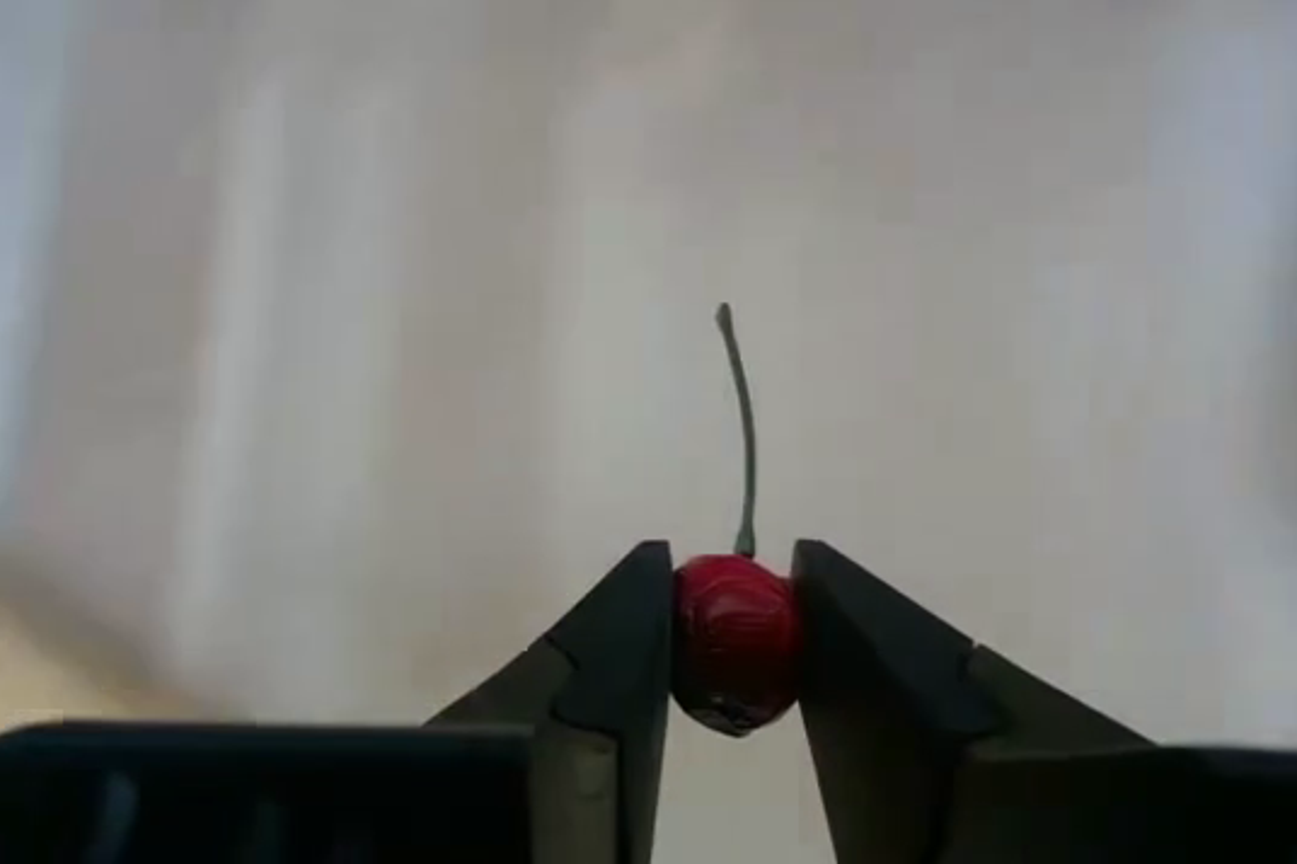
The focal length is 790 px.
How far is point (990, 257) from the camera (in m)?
0.225
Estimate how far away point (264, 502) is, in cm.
20.1
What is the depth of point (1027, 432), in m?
0.217
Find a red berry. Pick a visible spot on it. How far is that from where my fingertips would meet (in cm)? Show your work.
Where the fingertips would meet: pixel (723, 572), depth ~ 11.0 cm
Red berry: pixel (736, 620), depth ~ 9.1 cm
Ahead = object depth - fingertip depth = 9.1 - 11.0 = -1.9 cm
Right of the fingertips ~ 0.0 cm
Down from the fingertips ~ 0.2 cm
Total distance = sqrt(ahead**2 + right**2 + down**2) = sqrt((-1.9)**2 + 0.0**2 + 0.2**2) = 1.9 cm
